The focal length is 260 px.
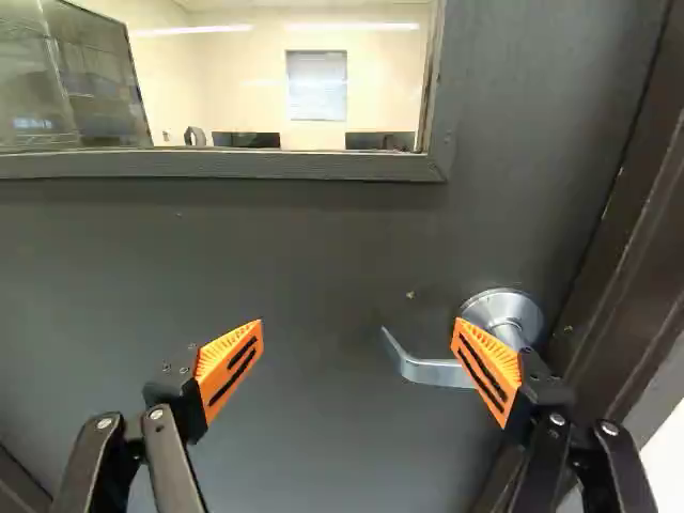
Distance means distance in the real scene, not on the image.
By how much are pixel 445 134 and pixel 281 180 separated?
0.446ft

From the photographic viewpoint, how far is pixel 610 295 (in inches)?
8.10

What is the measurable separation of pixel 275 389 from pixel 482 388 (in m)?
0.26

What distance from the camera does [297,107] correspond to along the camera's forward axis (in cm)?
20.2

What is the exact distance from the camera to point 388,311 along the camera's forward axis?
0.27 metres

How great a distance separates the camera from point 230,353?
14.1cm

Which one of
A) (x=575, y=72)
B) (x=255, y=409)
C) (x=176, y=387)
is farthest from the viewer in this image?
(x=255, y=409)

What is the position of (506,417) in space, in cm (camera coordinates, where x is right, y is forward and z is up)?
(7.4, 12.0, -7.1)

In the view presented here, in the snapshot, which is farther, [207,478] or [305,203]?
[207,478]

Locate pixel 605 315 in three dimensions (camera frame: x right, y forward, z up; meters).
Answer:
(0.216, 0.211, -0.041)

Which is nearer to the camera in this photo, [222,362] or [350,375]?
[222,362]

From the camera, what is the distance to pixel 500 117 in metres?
0.19

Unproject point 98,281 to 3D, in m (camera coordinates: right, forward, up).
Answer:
(-0.276, 0.274, -0.015)

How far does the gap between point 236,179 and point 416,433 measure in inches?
14.84

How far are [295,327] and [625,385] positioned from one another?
29.7 cm

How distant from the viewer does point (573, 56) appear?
17.1cm

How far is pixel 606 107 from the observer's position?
18.2cm

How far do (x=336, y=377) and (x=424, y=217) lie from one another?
0.21 metres

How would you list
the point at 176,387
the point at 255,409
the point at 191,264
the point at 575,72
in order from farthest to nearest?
the point at 255,409, the point at 191,264, the point at 575,72, the point at 176,387

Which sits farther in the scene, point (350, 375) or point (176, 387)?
point (350, 375)

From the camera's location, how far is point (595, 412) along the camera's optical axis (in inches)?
8.70

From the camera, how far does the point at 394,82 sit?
193mm

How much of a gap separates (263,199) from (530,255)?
24.9 cm
